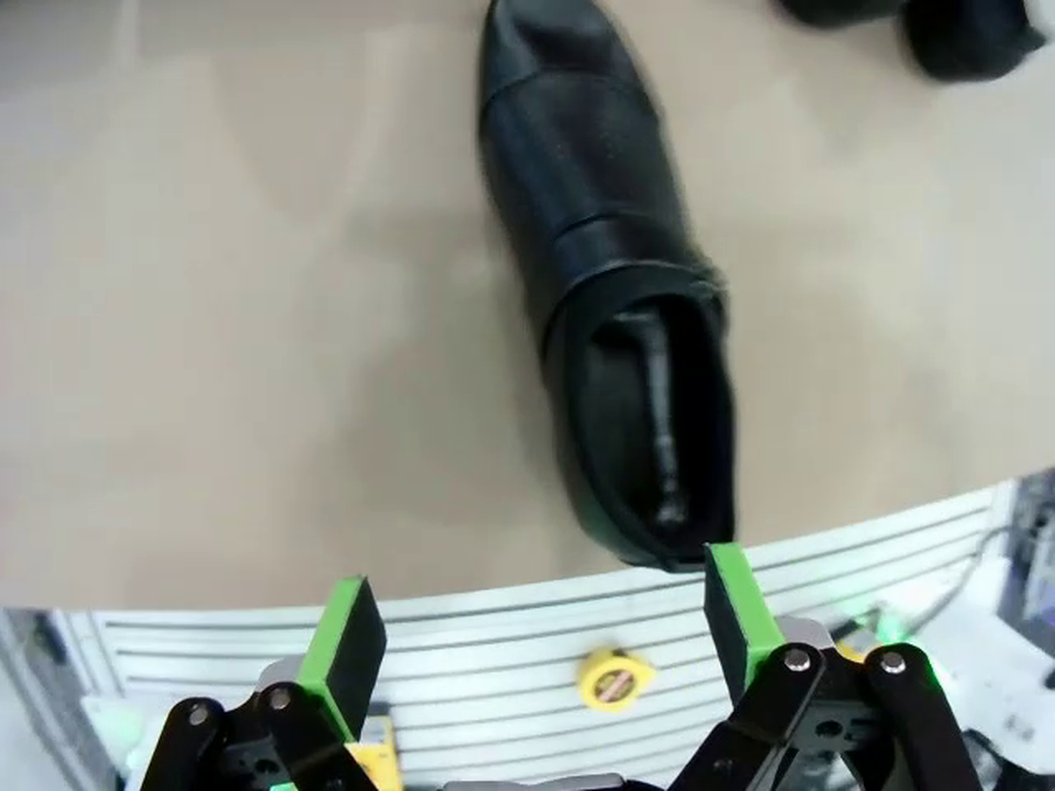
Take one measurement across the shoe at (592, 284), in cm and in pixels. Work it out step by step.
True span ≈ 6.8 cm
Opposite edges: (526, 302), (702, 257)
Span in pixels = √((702 − 526)² + (302 − 257)²) = 182 px
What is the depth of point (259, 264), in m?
0.256
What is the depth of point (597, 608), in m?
0.495
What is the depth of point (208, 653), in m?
0.443
